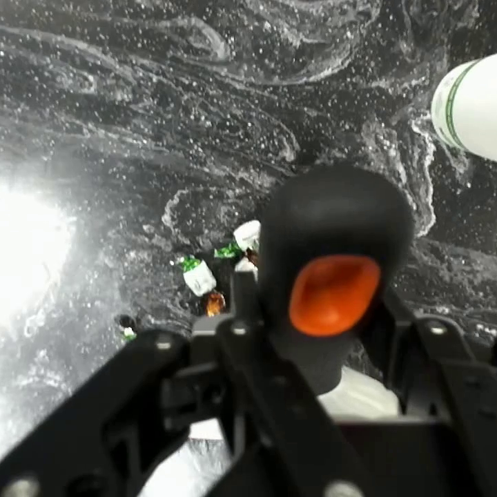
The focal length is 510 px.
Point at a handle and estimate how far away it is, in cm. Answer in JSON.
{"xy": [336, 219], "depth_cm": 12.7}
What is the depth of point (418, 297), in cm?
41.3
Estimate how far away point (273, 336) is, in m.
0.159
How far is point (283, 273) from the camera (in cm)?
13.9
